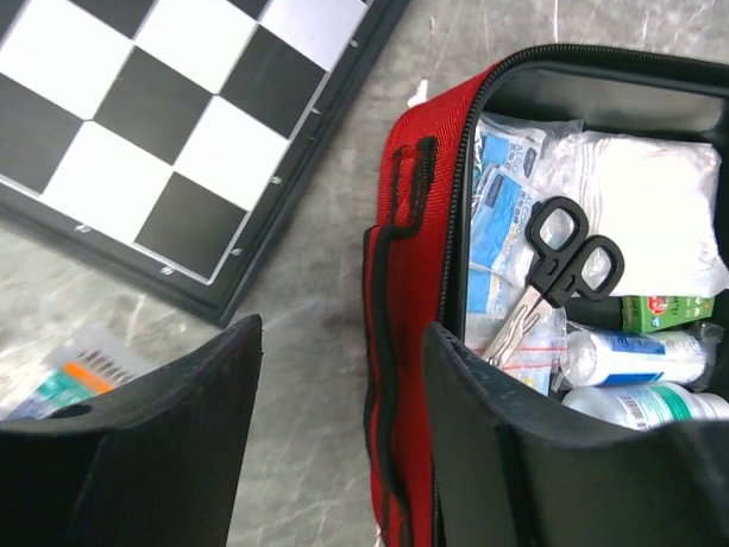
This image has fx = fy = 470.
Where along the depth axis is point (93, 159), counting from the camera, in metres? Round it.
0.18 m
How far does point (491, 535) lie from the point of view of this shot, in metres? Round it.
0.07 m
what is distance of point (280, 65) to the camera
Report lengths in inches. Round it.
8 in
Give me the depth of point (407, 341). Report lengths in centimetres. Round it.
19 cm
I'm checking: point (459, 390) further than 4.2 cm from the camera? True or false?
True
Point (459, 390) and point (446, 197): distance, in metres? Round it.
0.08 m
